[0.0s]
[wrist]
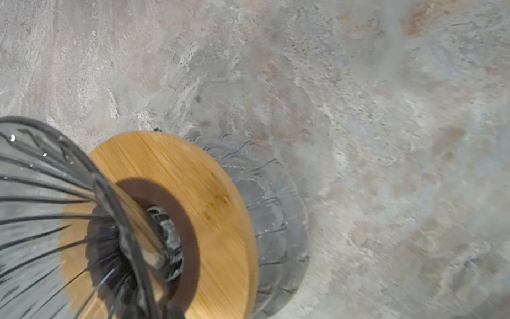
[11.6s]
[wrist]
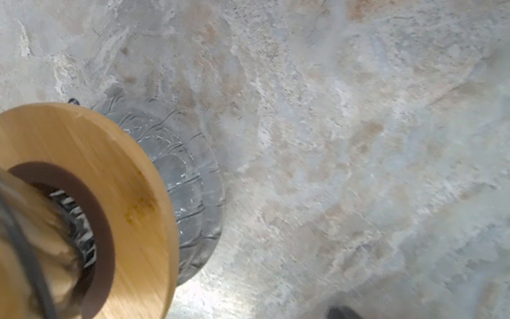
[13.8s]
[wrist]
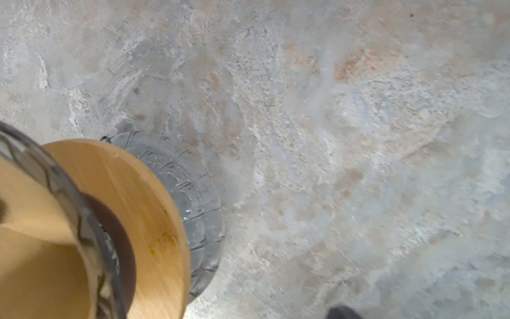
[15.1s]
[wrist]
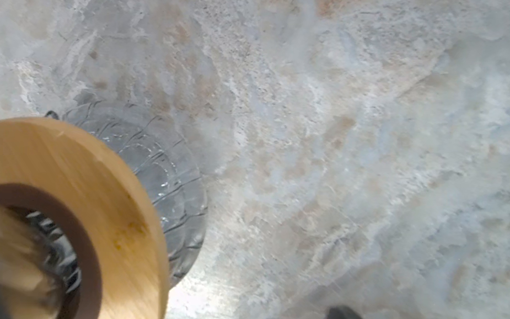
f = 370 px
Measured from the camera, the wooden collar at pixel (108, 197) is 11.0cm away.
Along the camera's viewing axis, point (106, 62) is 20.7cm out.
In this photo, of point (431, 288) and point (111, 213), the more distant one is point (431, 288).
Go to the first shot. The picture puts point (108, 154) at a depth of 16.4cm.
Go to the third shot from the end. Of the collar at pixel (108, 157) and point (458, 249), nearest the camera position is the collar at pixel (108, 157).
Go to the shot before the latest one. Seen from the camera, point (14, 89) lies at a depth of 25.5cm.
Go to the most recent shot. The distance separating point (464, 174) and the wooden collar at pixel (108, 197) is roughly 17.9cm.
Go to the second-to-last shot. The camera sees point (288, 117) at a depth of 24.4cm.
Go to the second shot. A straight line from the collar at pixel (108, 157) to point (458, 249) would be 18.2cm long.
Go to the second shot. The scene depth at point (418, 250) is 22.4cm.
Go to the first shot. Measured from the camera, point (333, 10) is 23.8cm away.
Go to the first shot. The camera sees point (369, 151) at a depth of 23.6cm.
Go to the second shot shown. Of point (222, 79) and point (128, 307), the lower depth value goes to point (128, 307).
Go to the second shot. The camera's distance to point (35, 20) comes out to 22.2cm.
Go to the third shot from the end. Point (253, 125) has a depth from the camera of 22.1cm.
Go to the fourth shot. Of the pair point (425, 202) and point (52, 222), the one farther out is point (425, 202).
